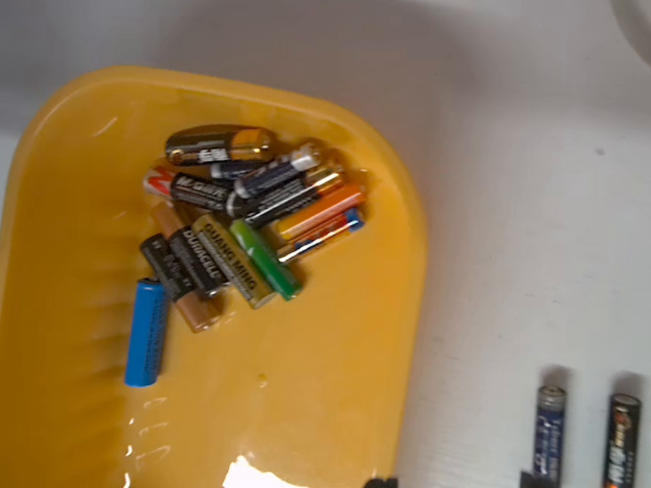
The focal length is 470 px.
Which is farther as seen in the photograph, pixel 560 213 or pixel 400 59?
pixel 400 59

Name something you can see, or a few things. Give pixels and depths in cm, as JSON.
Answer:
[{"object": "single blue battery", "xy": [144, 334], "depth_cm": 26.3}]

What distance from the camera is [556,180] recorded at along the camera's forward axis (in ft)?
0.648

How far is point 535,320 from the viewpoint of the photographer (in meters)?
0.203

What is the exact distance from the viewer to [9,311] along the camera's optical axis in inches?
8.90

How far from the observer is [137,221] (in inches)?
10.51

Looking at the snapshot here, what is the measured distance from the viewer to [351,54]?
0.233m

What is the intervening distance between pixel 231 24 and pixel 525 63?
14.8 cm

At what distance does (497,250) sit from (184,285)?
0.493ft

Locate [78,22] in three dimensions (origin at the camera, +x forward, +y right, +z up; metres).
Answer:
(0.288, -0.123, 0.108)

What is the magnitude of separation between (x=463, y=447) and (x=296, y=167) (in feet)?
0.474

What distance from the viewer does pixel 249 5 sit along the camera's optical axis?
0.827ft

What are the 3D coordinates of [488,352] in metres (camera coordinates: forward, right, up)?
(0.212, 0.077, -0.048)

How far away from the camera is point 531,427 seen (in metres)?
0.205

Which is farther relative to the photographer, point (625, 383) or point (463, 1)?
point (463, 1)

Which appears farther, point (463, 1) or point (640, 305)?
point (463, 1)

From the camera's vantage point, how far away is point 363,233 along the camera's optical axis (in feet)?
0.761
